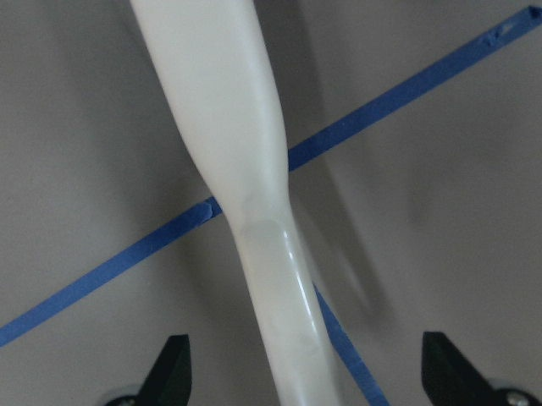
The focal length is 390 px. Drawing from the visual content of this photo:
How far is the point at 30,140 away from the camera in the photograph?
0.641 ft

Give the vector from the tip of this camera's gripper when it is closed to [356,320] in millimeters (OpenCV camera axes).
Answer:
(33, 6, 55)

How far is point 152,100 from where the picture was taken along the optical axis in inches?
7.41

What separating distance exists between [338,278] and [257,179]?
0.311 ft

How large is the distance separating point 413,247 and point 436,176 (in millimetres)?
38

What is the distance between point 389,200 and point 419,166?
22mm

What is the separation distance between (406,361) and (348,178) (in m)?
0.111

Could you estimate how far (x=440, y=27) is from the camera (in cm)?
17.5

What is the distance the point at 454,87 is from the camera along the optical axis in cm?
18.2

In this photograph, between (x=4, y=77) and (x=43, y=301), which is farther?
(x=43, y=301)

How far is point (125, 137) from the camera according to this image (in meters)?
0.193

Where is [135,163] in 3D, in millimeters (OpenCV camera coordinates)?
(-69, -21, 197)

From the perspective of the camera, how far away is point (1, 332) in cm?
22.6

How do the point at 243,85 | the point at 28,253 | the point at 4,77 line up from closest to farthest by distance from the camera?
the point at 243,85, the point at 4,77, the point at 28,253

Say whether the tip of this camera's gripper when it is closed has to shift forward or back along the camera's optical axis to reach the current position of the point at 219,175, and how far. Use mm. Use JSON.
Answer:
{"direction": "back", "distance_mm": 21}

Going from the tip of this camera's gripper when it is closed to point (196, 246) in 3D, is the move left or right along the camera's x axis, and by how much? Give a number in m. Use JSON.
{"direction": "left", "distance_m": 0.053}

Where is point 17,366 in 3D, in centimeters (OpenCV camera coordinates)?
(-15.2, 9.7, 23.2)

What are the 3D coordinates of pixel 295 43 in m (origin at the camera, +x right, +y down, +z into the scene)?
(0.010, -0.074, 0.179)

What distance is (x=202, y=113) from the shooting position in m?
0.132

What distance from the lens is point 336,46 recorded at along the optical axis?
0.586ft

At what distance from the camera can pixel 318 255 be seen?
0.206m

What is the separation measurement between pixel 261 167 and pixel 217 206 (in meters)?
0.070

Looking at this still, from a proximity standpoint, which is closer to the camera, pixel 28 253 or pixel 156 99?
pixel 156 99

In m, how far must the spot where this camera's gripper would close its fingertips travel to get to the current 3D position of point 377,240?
0.071

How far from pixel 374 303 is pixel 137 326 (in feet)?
0.435

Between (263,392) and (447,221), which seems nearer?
(447,221)

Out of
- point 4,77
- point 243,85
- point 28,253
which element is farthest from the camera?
point 28,253
